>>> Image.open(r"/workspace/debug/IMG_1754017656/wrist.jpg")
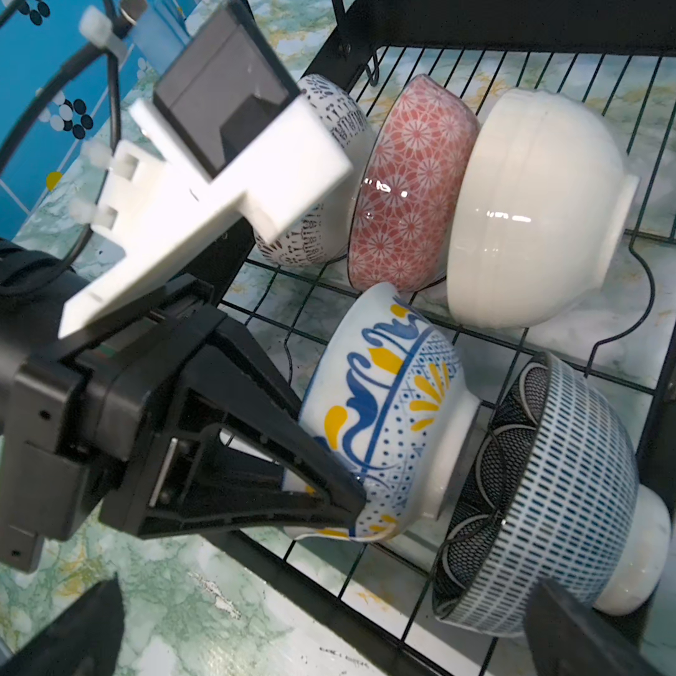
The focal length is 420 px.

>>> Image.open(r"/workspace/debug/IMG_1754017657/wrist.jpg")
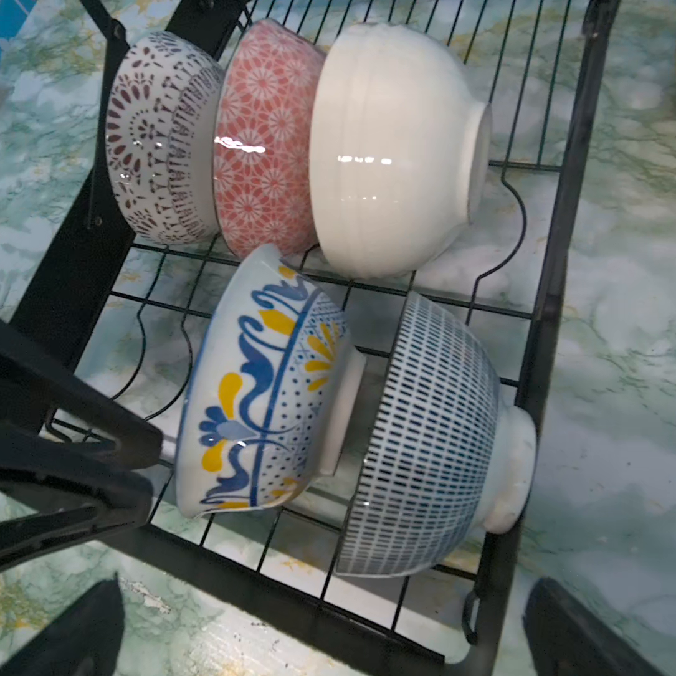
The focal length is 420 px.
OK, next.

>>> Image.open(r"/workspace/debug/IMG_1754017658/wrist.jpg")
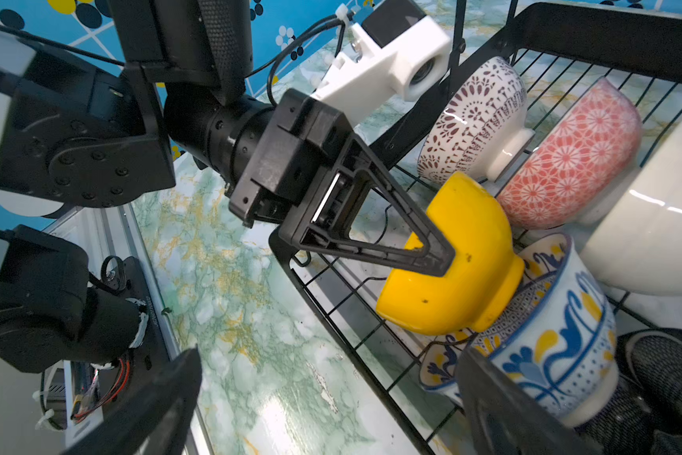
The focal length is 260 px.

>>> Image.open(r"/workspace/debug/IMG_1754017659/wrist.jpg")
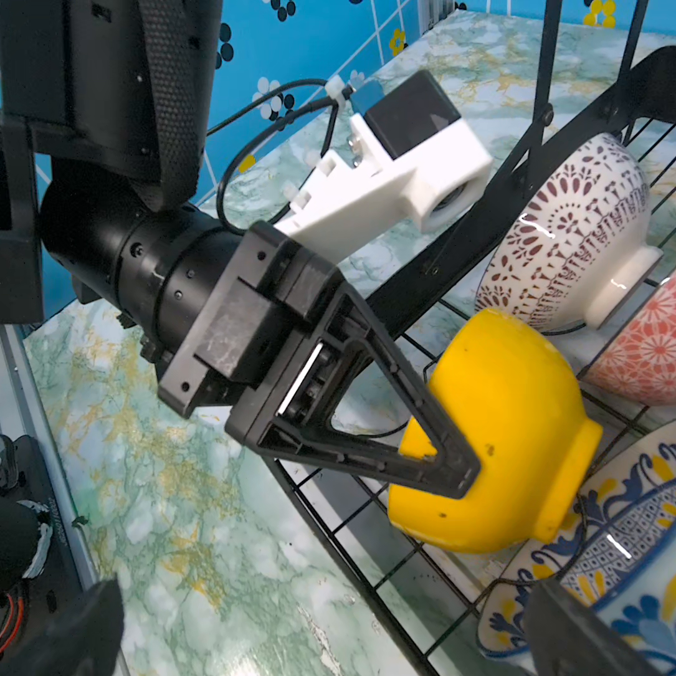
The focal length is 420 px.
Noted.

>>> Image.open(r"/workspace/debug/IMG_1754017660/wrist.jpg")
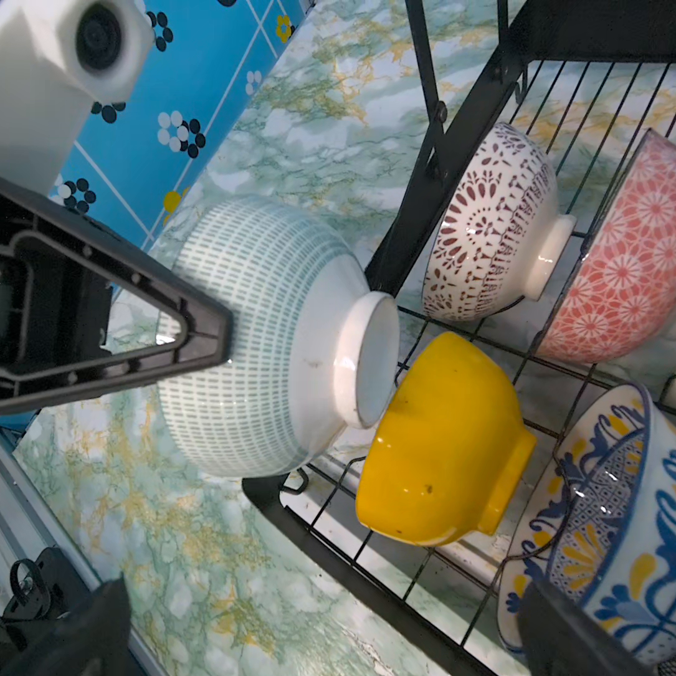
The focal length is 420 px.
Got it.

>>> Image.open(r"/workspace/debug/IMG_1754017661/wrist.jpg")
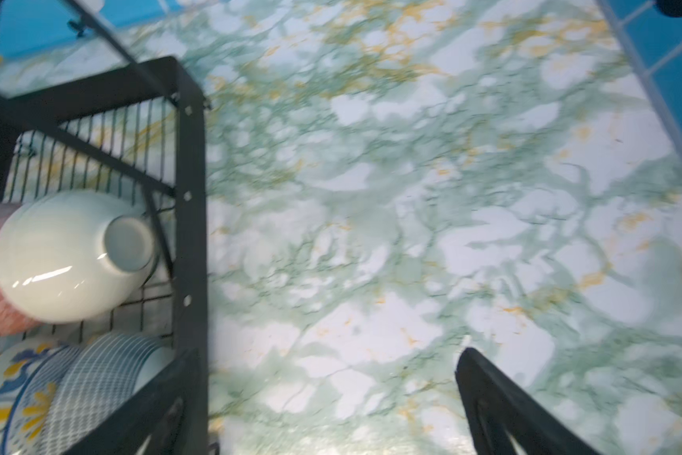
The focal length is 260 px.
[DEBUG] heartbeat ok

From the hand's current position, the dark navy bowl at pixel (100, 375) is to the left.
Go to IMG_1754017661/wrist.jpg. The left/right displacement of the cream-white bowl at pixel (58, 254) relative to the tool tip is 20.7 cm left.
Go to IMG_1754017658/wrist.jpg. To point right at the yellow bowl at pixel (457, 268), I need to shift 7.0 cm right and 0.1 cm up.
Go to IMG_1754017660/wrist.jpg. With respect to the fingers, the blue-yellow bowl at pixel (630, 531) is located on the right.
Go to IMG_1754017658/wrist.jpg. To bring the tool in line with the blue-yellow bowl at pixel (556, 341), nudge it right.
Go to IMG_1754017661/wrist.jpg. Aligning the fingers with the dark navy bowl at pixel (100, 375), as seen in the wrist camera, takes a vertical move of 9.0 cm down.
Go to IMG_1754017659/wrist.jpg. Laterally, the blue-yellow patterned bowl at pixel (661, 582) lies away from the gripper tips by 9.4 cm right.
